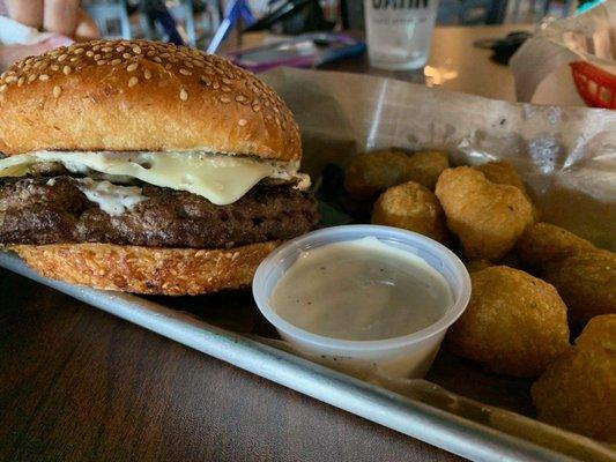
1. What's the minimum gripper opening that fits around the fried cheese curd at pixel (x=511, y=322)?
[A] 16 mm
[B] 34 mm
B
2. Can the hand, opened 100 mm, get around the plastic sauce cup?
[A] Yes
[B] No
A
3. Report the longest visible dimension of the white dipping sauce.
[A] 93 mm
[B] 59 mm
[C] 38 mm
B
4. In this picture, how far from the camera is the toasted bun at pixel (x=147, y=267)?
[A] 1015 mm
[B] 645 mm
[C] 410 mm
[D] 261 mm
D
